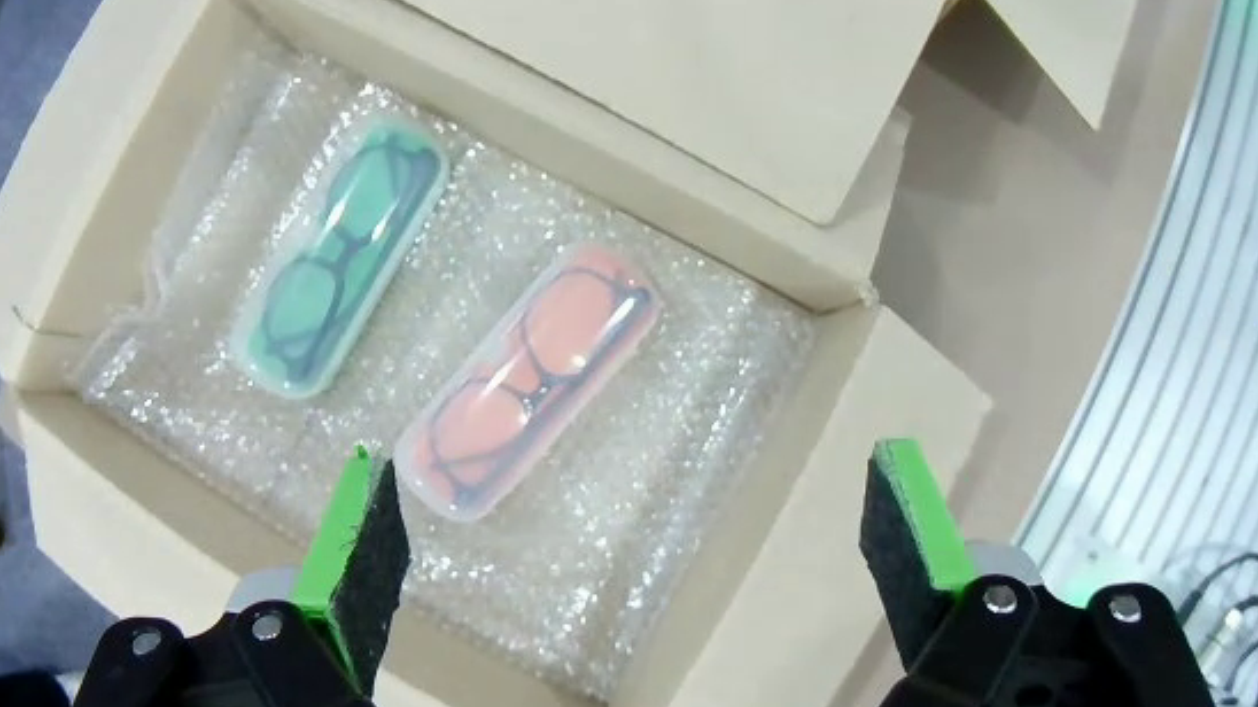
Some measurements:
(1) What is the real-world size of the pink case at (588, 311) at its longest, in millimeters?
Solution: Around 171 millimeters.
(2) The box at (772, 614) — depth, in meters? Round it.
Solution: Around 0.33 meters.
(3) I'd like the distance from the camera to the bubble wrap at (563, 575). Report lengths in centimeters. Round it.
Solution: Around 43 centimeters.
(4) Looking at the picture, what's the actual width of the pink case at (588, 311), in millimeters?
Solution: Around 63 millimeters.
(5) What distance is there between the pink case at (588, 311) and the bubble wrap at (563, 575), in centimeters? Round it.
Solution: Around 15 centimeters.
